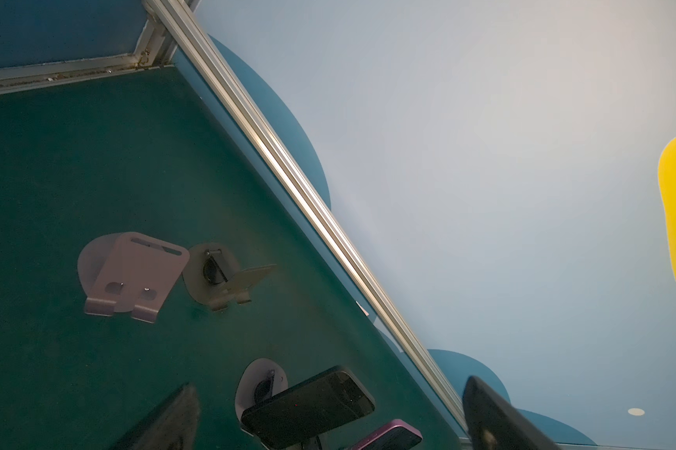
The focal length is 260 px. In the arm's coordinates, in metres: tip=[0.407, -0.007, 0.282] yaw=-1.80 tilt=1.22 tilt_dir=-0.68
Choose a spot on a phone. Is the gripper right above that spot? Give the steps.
Phone: at (330, 398)
Going straight down, the gripper lands at: (104, 408)
Gap right in the image ≈ 0.157 m
Gap up in the image ≈ 0.006 m
Image right, in the arm's axes = (cos(yaw), sin(yaw)) = (cos(-1.80), sin(-1.80)) = (-0.227, -0.974)
Image up, in the arm's axes = (-sin(yaw), cos(yaw)) = (0.974, -0.227)
Move = gap right · image right + gap up · image up = 0.157 · (-0.227, -0.974) + 0.006 · (0.974, -0.227) = (-0.030, -0.154) m
Goal = tip + move = (0.407, -0.007) + (-0.030, -0.154) = (0.377, -0.161) m
Distance to move = √((-0.030)² + (-0.154)²) = 0.157 m
Lined up (within 0.02 m)? 0.157 ≥ 0.02, so no
